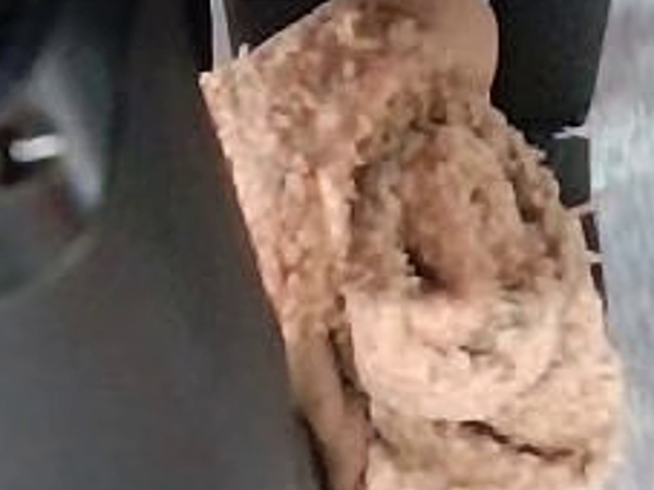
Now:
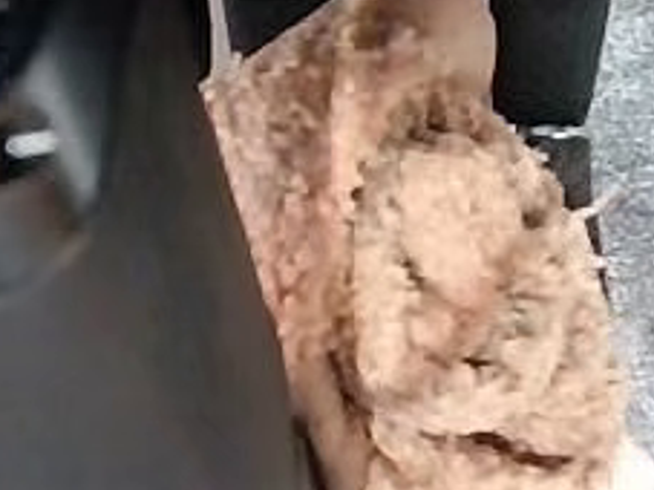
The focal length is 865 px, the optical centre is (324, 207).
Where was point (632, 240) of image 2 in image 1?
out of view
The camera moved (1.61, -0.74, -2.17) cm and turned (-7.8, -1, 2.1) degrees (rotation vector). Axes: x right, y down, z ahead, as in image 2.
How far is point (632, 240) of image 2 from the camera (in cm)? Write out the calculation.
Same point in image 1: out of view, so can't triangulate
Depth by eye ≈ 59.7 cm
